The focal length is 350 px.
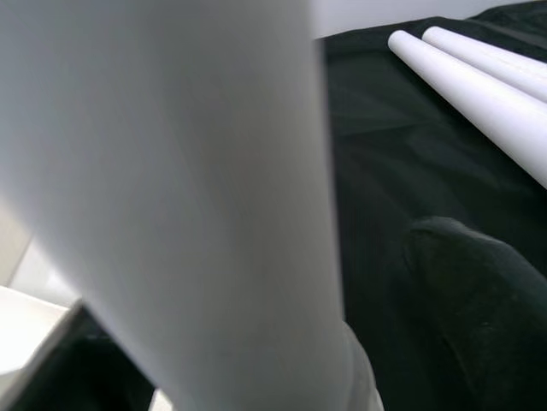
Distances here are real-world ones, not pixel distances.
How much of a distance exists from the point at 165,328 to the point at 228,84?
45 mm

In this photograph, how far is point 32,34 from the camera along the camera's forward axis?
0.06 m

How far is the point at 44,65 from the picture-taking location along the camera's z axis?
0.198 feet

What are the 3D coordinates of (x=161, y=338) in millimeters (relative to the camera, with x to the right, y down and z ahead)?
(-21, 26, 65)

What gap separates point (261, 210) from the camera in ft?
0.18

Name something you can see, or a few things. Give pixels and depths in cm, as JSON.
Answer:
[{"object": "leg", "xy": [171, 171], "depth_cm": 5.2}]

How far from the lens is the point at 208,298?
60mm

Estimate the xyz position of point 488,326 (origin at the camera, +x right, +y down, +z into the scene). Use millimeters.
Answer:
(40, 23, 63)

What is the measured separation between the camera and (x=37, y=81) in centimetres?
6.4

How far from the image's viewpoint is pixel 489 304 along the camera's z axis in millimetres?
64

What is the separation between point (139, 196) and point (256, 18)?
0.05 m

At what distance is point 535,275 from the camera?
0.225 ft

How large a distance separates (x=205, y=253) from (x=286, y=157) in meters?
0.03

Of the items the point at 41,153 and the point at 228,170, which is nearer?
the point at 228,170

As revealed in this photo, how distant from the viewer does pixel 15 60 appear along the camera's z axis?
63 mm

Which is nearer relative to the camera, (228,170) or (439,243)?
(228,170)

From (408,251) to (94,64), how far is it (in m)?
0.09

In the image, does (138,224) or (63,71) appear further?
(63,71)
